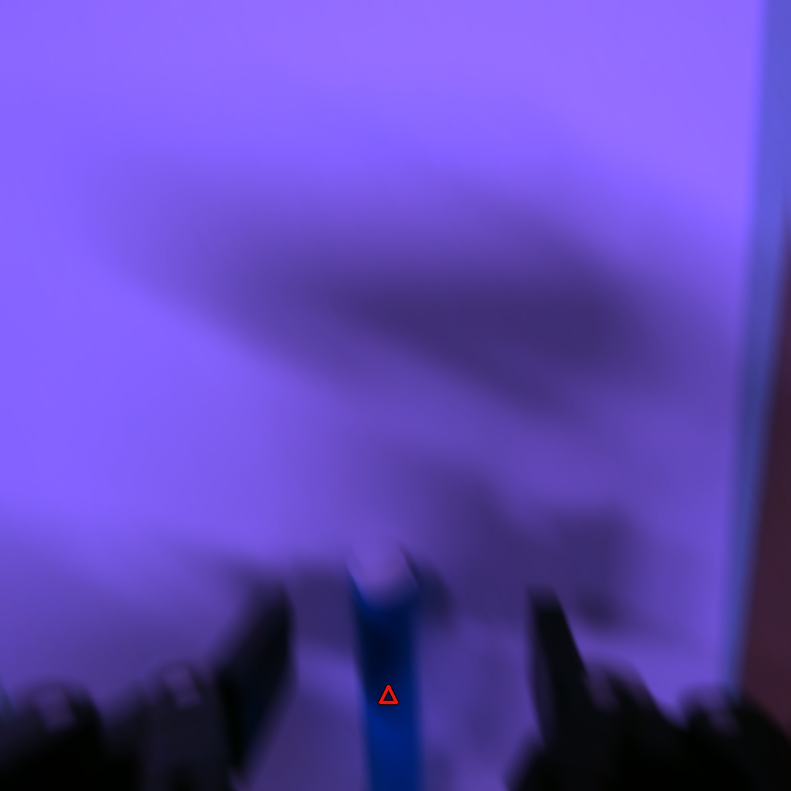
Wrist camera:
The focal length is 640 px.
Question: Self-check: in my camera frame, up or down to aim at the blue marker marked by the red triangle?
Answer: down

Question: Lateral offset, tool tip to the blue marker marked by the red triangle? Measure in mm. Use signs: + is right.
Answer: -7

